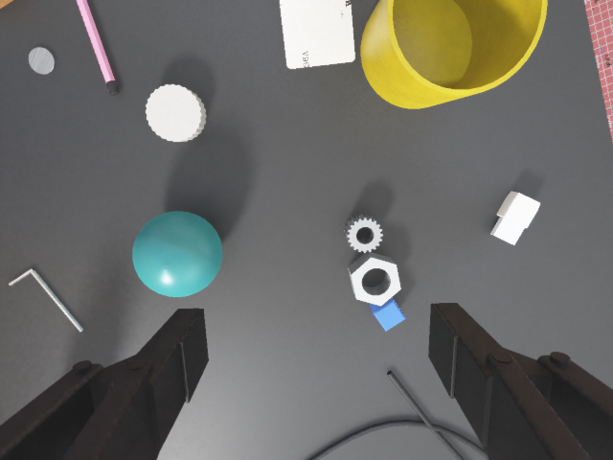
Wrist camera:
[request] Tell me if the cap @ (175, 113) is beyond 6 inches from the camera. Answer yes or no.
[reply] yes
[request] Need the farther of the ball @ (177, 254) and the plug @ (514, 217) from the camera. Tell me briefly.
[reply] That's the plug.
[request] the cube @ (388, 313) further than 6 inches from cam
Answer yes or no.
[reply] yes
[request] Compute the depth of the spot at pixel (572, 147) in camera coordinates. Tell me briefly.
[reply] Roughly 12.9 inches from the viewpoint.
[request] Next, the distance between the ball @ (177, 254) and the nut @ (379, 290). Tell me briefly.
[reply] I'd say 6.7 inches.
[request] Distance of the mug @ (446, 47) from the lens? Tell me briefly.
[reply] Close to 11.9 inches.
